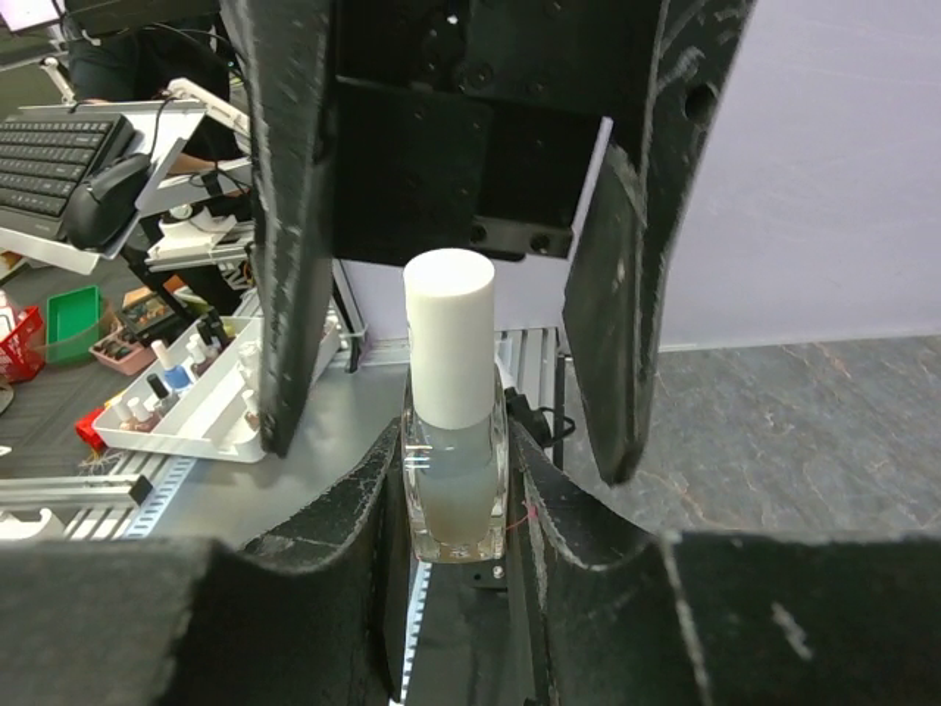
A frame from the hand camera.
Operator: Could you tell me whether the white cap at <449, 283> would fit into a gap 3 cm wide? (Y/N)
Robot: Y
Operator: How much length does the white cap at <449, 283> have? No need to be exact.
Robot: It measures roughly 3 cm.
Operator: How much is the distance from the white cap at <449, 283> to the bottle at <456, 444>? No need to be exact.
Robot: It's about 3 cm.
